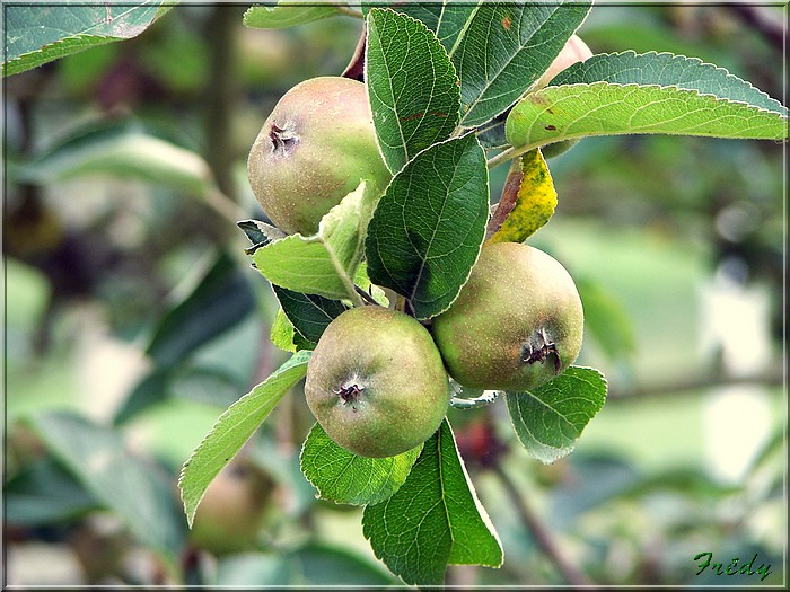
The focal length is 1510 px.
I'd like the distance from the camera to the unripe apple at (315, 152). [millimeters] 442
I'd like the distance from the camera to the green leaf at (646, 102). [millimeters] 442
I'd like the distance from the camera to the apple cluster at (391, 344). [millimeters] 432
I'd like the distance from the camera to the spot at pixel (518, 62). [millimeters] 474
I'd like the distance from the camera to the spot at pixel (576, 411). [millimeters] 492
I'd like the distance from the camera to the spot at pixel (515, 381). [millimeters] 451
